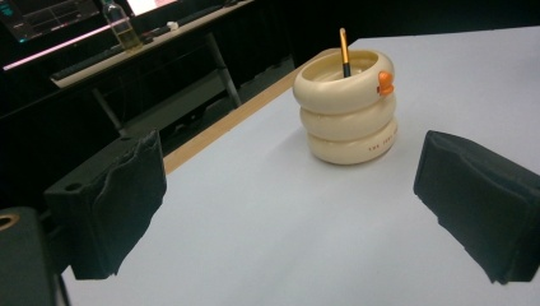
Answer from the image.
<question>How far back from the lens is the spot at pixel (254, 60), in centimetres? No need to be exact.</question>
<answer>264 cm.</answer>
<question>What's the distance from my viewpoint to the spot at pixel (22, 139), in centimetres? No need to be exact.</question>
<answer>129 cm.</answer>
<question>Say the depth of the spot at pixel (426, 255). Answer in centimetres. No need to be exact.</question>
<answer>20 cm.</answer>
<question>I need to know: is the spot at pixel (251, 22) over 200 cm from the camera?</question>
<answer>Yes.</answer>
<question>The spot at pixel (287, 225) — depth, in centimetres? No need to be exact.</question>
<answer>27 cm.</answer>
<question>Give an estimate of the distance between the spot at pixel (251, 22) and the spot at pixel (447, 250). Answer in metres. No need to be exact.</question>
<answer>2.65 m.</answer>
